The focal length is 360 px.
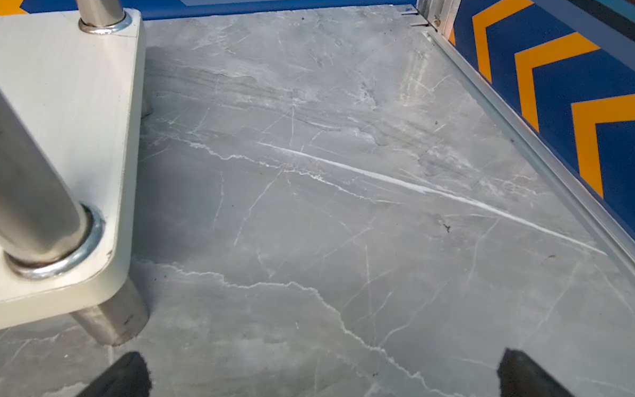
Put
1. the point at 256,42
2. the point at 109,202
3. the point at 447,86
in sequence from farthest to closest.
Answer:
1. the point at 256,42
2. the point at 447,86
3. the point at 109,202

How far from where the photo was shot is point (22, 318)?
0.12 meters

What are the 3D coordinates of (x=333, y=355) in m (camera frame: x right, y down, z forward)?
(0.008, 0.069, 0.177)

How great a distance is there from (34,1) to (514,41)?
50.1 centimetres

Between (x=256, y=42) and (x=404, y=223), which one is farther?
(x=256, y=42)

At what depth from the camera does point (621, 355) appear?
0.603ft

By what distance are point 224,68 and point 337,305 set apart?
22.5 centimetres

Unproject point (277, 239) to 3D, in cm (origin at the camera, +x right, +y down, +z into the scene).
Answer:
(-2.4, 2.2, 21.3)

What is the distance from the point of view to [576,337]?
0.616 ft

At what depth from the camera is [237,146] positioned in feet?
0.84

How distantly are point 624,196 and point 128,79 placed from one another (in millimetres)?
367

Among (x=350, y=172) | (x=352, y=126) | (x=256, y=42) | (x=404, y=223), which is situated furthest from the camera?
(x=256, y=42)

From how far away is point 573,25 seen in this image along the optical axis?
0.30 m

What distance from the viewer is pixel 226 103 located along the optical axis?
285 millimetres

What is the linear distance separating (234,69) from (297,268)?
194 mm

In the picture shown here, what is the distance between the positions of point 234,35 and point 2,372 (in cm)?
29.7

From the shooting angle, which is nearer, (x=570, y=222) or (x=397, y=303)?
(x=397, y=303)

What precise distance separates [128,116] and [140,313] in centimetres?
8.8

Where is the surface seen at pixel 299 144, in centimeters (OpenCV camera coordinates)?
(-1.4, -3.8, 26.1)

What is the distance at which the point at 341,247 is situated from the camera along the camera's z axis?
212 mm

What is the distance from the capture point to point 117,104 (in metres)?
0.18

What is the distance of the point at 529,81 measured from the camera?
0.35 meters

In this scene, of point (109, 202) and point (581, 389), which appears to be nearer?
point (109, 202)
